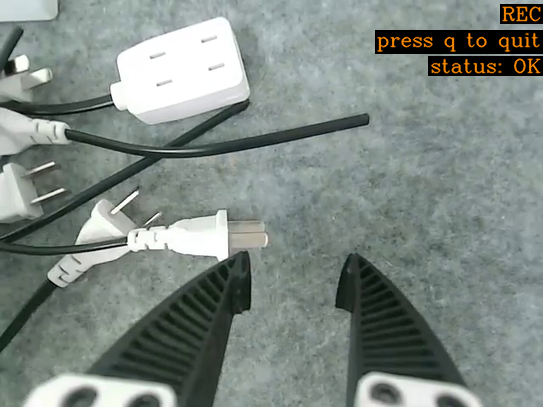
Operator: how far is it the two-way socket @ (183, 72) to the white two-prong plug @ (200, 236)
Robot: About 6.5 centimeters
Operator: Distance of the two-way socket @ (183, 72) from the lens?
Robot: About 15.3 centimeters
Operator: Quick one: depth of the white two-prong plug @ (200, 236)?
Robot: About 14.9 centimeters
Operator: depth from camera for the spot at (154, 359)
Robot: About 8.4 centimeters
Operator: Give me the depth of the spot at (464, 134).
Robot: About 16.4 centimeters
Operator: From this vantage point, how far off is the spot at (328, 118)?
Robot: About 16.7 centimeters
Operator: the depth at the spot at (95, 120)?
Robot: About 17.3 centimeters
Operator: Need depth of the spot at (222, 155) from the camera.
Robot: About 16.8 centimeters
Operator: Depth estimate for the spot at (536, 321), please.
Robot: About 15.5 centimeters
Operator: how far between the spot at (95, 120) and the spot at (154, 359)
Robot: About 12.5 centimeters
